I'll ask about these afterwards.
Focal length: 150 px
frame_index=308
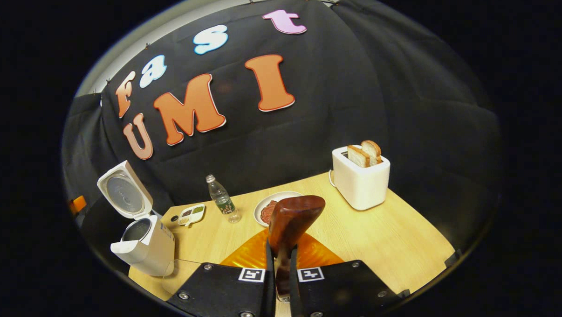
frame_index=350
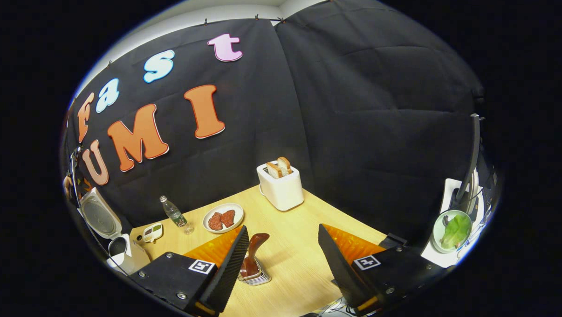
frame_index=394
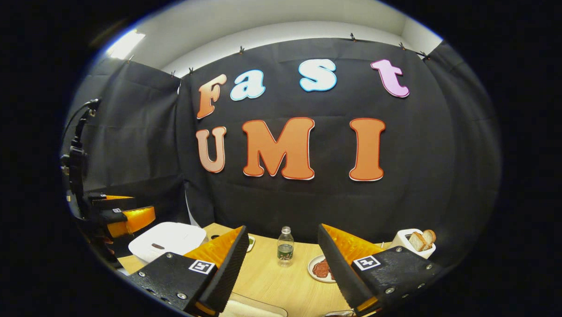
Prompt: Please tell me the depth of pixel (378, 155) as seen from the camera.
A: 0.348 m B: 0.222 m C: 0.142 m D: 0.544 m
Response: D

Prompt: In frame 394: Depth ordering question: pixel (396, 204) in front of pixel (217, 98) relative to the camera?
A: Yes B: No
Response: A

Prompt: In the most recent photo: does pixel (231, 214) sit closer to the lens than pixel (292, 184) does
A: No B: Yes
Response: A

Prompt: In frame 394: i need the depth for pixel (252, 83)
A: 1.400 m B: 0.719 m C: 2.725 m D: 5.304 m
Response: B

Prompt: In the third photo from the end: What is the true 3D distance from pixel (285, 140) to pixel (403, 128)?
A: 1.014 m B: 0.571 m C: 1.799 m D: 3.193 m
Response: B

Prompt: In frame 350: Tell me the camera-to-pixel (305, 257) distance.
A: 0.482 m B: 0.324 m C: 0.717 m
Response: B

